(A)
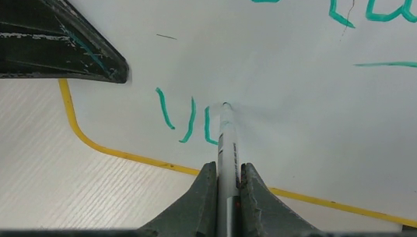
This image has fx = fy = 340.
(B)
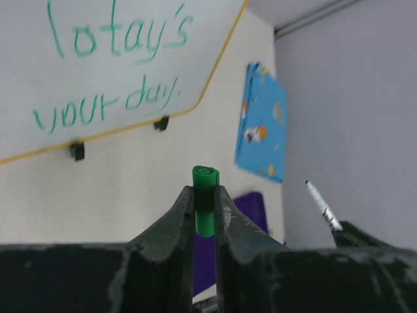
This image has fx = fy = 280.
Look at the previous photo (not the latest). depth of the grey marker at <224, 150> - 0.151 meters
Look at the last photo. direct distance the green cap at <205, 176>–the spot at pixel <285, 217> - 0.758 meters
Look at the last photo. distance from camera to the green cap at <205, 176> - 0.138 meters
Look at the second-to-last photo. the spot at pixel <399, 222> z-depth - 0.233 meters
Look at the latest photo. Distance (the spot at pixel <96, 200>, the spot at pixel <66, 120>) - 0.133 meters
